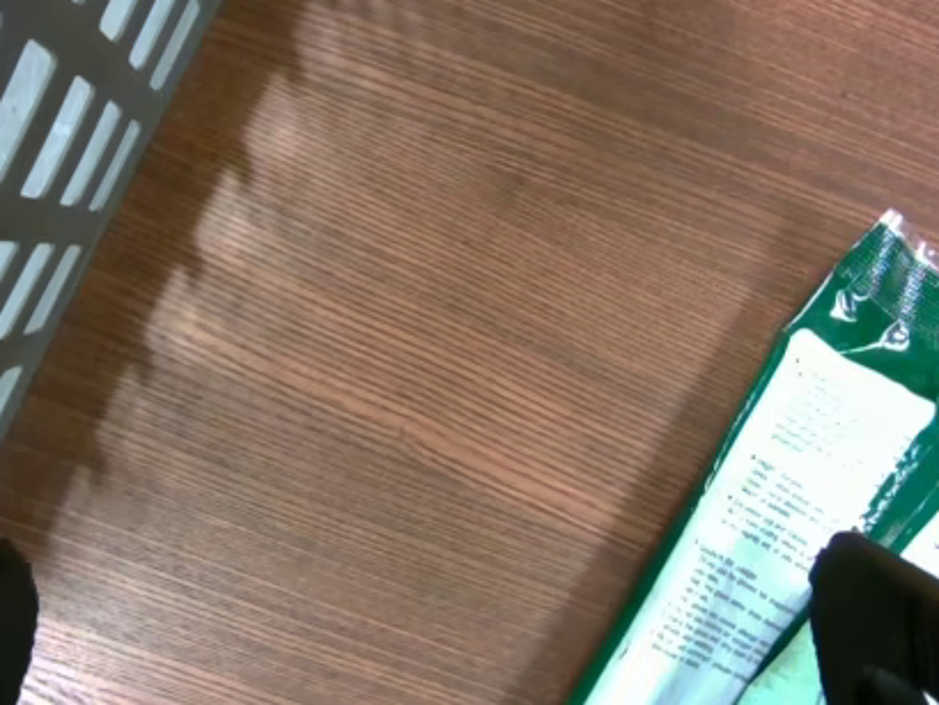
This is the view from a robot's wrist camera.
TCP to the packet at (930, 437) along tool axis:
0.132 metres
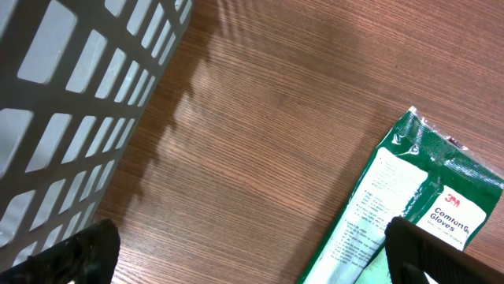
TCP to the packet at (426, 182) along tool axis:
0.133 metres
